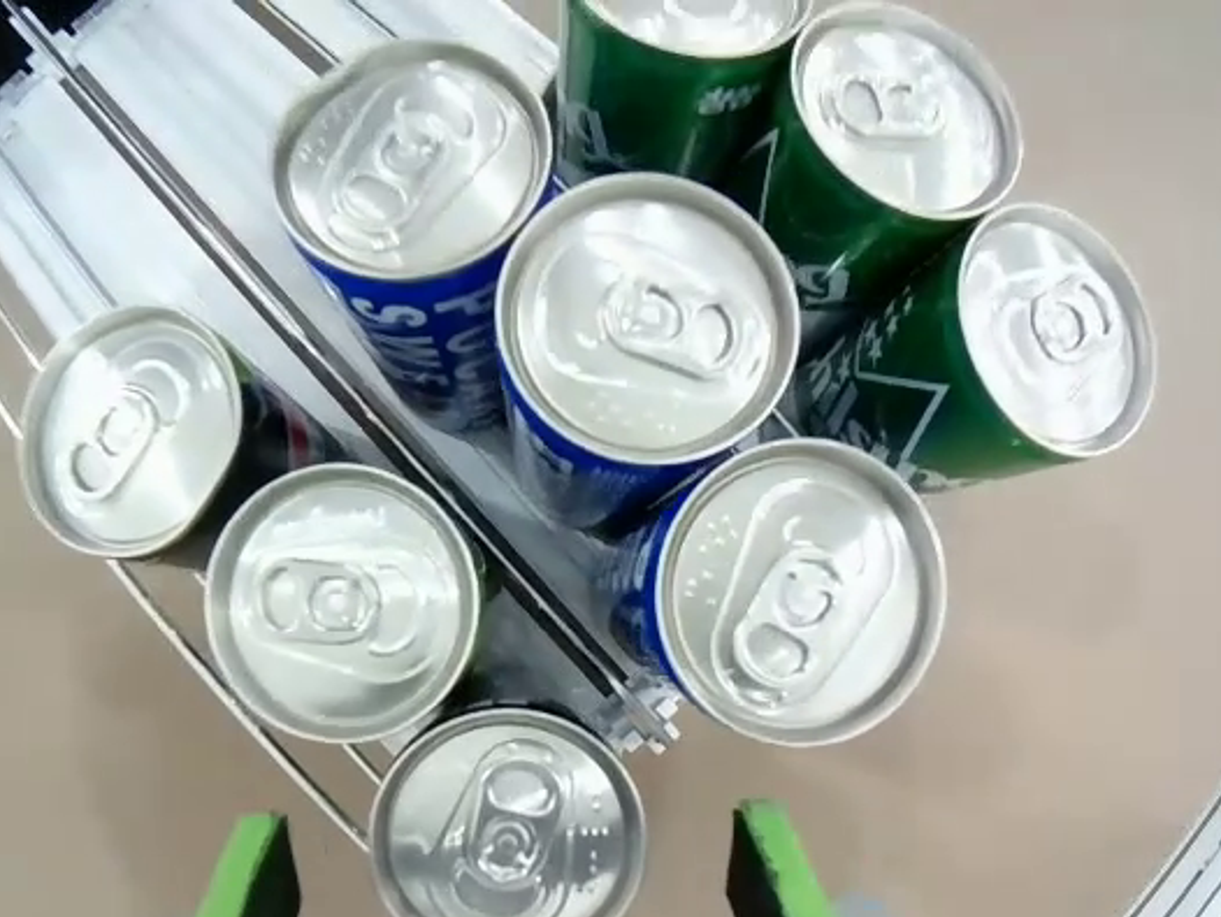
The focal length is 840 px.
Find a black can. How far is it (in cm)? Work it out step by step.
Position in the image: (504, 829)
Edges: (372, 839), (644, 839)
Apparent size = 644 − 372 = 272 px
True size ≈ 5.2 cm
Depth = focal length × true size / apparent size = 840 × 5.2 / 272 = 16.1 cm
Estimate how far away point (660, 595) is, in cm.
13.5
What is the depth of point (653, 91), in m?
0.15
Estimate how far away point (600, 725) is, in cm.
26.9
